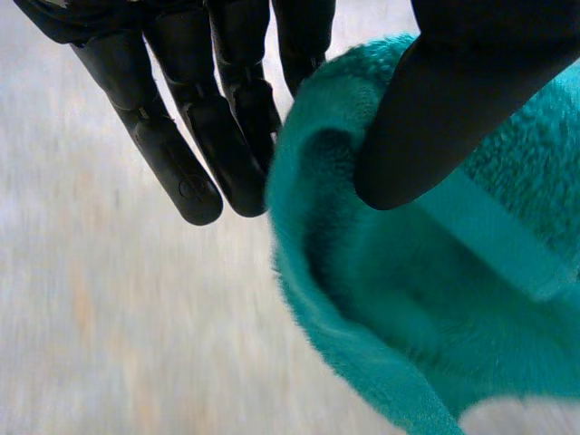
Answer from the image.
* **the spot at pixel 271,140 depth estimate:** 13.6 cm
